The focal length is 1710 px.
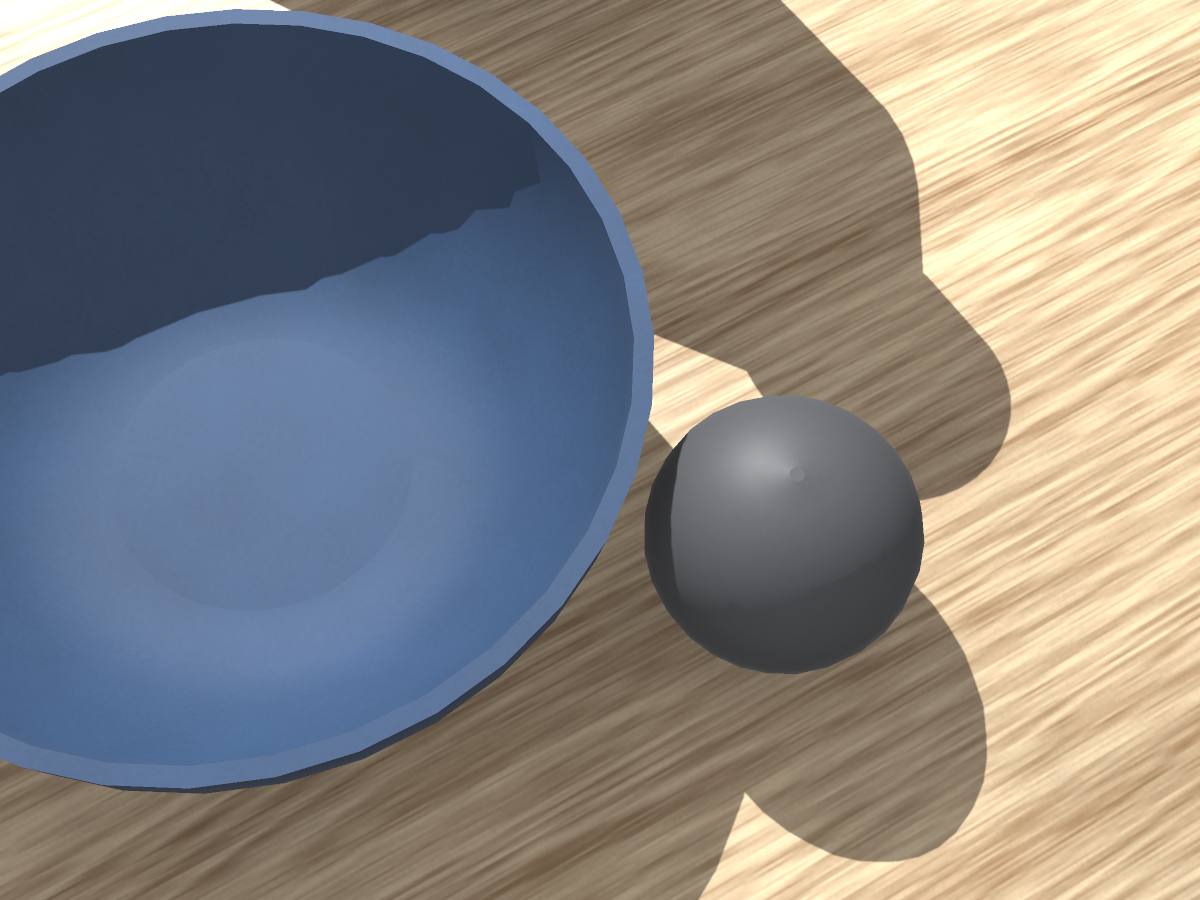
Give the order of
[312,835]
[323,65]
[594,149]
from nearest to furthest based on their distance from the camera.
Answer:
[312,835], [323,65], [594,149]

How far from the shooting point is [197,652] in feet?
0.897

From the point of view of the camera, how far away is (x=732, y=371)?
0.301 meters

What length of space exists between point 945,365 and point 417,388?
0.093m

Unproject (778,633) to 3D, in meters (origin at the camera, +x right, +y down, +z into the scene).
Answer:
(0.026, 0.027, 0.248)

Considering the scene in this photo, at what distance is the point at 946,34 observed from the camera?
0.334 metres

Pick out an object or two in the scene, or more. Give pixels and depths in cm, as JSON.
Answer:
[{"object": "ball", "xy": [783, 534], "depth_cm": 24.3}]

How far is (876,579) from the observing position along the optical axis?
24.7cm

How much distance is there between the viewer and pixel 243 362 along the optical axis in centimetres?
29.7

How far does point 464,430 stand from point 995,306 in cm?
9.8

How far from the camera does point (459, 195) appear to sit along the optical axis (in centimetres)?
29.1

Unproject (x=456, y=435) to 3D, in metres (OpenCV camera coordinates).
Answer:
(-0.024, -0.002, 0.290)

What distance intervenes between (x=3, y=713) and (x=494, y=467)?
8.6cm

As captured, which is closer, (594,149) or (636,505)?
(636,505)

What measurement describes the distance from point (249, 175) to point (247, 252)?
0.014 m

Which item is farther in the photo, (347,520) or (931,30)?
(931,30)

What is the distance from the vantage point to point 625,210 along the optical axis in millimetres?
316

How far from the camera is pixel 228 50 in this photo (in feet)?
0.932
